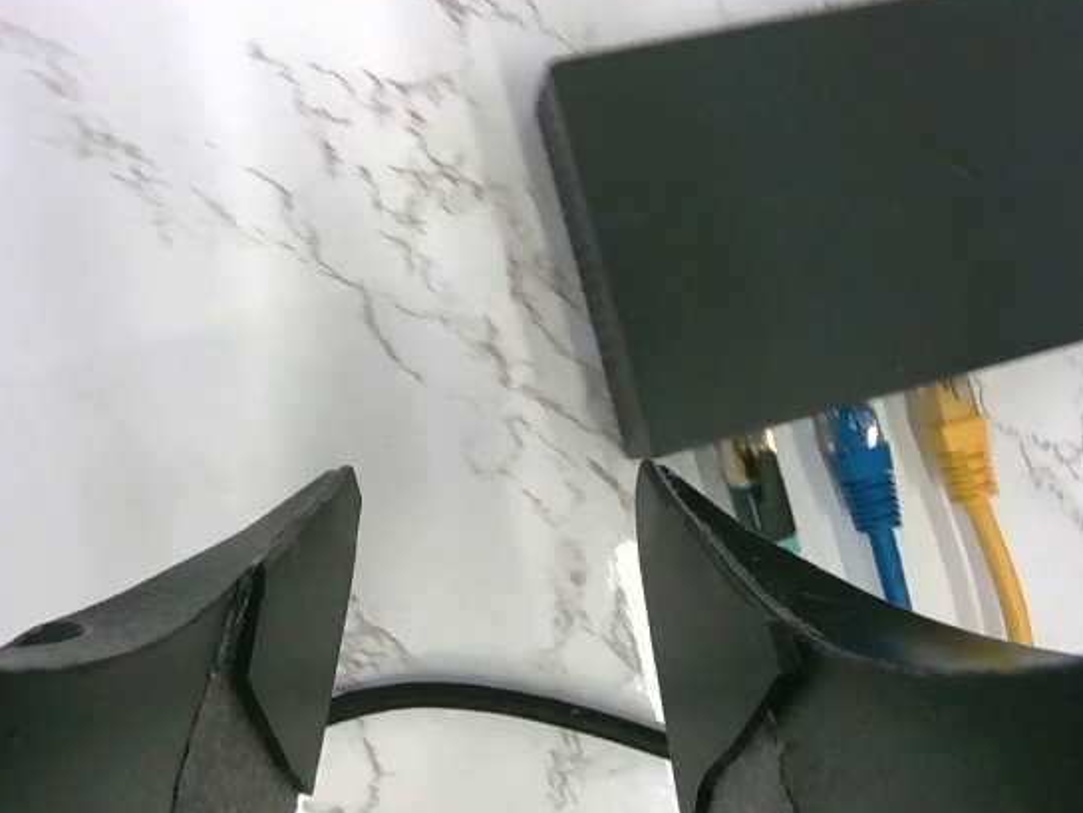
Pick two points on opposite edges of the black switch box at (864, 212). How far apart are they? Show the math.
Physical size ~ 9.6 cm
Endpoints: (819, 17), (906, 386)
Size in the image = sqrt((906 - 819)**2 + (386 - 17)**2) = 379 px
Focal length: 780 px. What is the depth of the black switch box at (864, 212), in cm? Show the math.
Depth = focal length * physical size / size in the image = 780 * 9.6 / 379 = 19.8 cm
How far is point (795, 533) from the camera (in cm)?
19.6
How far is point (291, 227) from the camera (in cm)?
20.2
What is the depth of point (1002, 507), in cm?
22.1
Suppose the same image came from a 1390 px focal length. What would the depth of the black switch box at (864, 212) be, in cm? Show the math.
Depth = focal length * physical size / size in the image = 1390 * 9.6 / 379 = 35.2 cm
